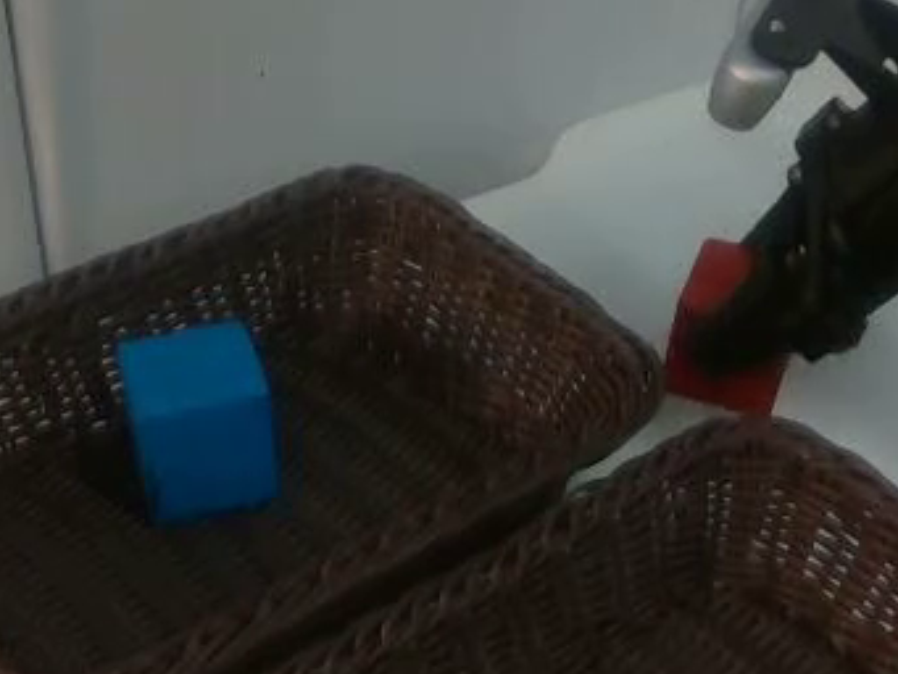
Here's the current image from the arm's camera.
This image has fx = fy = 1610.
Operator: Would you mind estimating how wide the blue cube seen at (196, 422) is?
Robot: 5.1 centimetres
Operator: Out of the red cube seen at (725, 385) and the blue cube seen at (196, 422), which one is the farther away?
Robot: the red cube
